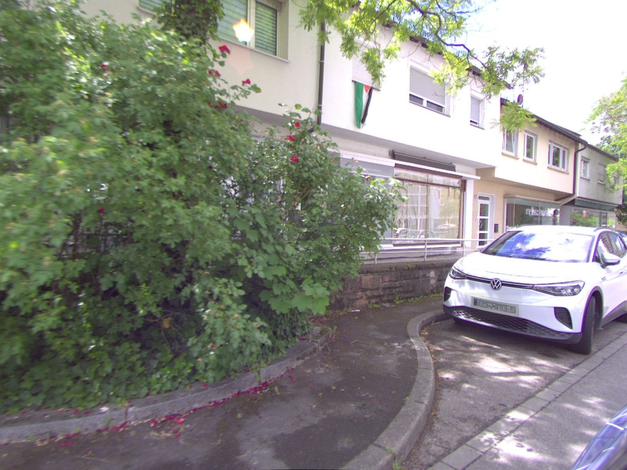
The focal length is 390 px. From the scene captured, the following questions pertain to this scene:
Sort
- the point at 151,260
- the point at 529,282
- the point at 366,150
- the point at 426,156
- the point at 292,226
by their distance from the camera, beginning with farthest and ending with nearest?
the point at 426,156
the point at 366,150
the point at 529,282
the point at 292,226
the point at 151,260

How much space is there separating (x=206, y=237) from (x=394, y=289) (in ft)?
14.6

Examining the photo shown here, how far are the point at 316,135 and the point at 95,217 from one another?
2349 mm

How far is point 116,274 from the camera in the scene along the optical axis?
2.71 metres

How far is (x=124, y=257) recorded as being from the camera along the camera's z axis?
8.32 feet

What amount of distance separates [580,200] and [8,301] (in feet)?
90.7

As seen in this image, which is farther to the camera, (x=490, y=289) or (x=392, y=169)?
(x=392, y=169)

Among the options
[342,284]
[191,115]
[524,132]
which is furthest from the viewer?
[524,132]

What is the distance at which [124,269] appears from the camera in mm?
2714

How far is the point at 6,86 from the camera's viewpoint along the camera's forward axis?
7.41ft

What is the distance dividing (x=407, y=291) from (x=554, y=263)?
235 cm

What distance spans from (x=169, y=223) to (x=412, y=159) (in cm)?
1187

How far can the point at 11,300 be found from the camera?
338 cm

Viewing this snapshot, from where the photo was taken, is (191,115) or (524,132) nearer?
(191,115)

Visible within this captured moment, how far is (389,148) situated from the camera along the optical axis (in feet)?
41.2

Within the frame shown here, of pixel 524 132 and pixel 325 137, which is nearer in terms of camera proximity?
pixel 325 137

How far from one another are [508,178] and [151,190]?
17842mm

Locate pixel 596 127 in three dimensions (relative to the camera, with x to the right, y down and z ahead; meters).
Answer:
(18.05, -6.60, 25.09)

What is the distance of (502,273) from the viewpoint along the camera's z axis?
528cm

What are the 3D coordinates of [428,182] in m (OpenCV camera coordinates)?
(3.97, -1.76, 13.55)

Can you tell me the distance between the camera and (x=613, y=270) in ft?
18.0

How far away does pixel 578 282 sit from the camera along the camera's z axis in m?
4.85

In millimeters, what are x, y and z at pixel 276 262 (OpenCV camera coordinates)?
(-287, 206, 3048)
